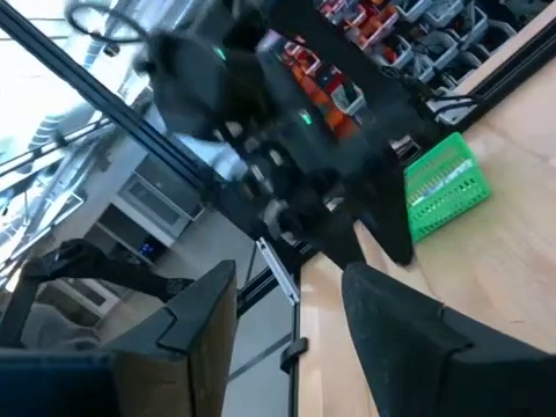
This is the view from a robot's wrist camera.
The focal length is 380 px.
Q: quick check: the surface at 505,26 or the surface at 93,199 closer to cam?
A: the surface at 505,26
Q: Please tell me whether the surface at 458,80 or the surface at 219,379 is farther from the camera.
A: the surface at 458,80
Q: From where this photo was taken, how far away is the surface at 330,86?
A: 8 ft
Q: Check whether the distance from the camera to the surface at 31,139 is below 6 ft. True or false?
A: false
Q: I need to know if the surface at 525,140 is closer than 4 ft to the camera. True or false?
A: true
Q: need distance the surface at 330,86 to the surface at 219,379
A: 8 ft
